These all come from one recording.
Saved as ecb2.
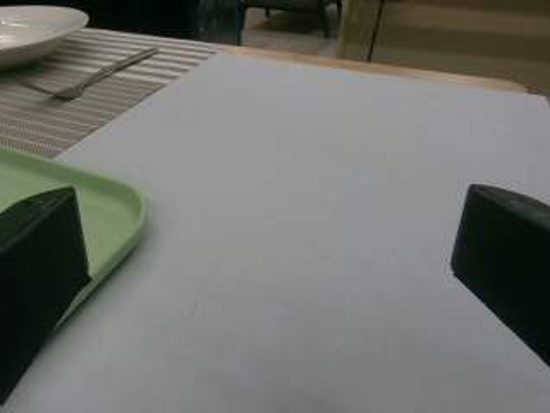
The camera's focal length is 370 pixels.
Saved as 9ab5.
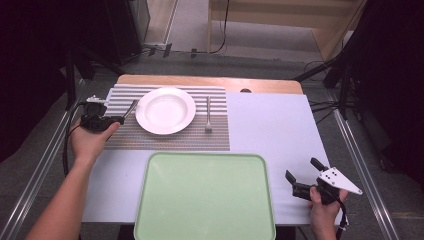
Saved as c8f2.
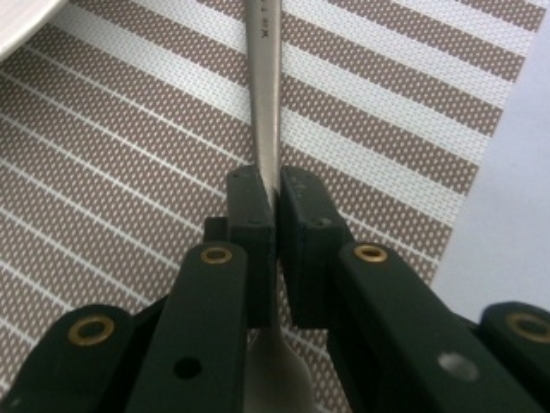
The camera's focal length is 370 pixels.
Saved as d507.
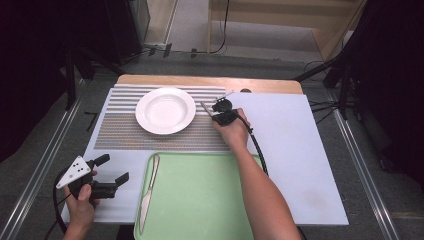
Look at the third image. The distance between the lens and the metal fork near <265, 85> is 115 mm.
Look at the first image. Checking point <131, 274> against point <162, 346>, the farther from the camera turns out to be point <131, 274>.
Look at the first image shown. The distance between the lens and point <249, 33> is 3118 mm.
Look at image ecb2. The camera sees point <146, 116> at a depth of 302 mm.
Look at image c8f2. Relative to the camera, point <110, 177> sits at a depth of 112 mm.
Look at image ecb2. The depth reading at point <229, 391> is 132 mm.
